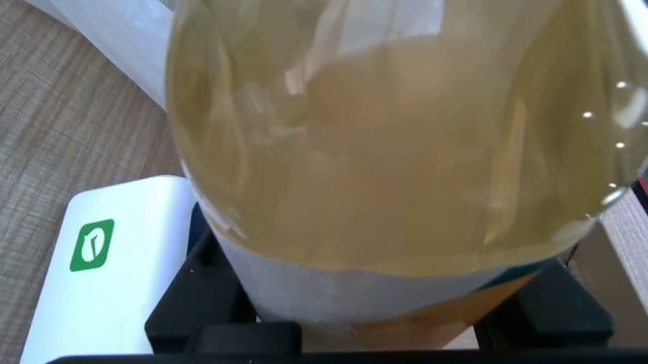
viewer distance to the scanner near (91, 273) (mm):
116
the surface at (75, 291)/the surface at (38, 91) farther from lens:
surface at (38, 91)
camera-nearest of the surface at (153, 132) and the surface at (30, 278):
surface at (30, 278)
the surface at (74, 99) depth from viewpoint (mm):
152
